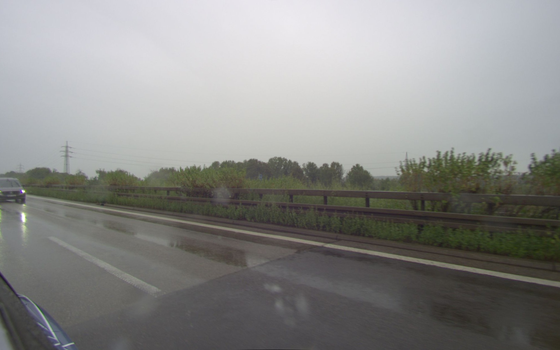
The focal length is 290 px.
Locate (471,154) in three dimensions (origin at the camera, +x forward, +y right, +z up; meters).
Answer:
(6.29, 4.23, 0.42)

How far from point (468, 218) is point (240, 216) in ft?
21.9

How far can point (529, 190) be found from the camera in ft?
19.3

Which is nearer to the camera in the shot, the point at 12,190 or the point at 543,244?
the point at 543,244

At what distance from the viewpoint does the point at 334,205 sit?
7.85 m

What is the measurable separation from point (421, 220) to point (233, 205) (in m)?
6.28

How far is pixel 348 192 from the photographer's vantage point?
7.88 metres

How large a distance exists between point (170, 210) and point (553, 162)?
13.0 metres

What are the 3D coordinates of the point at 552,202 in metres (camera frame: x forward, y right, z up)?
(5.28, 5.03, -0.50)

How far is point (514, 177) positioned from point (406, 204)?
294 cm

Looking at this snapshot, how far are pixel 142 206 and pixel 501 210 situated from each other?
48.4ft

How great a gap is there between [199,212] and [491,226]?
961 cm

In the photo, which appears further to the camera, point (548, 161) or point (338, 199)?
point (338, 199)

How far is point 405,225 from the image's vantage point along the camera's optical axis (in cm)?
691

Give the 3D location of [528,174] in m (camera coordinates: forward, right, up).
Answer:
(5.73, 4.97, -0.02)

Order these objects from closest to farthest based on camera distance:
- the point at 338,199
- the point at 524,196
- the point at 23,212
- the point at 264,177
the point at 524,196 < the point at 338,199 < the point at 264,177 < the point at 23,212

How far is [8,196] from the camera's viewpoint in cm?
2330

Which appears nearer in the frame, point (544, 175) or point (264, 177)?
point (544, 175)

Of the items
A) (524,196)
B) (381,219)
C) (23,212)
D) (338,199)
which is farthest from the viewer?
(23,212)

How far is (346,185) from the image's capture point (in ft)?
33.2

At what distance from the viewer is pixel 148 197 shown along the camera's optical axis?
48.4ft

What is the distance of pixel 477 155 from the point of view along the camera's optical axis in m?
6.12

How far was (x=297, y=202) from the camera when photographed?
30.6 feet
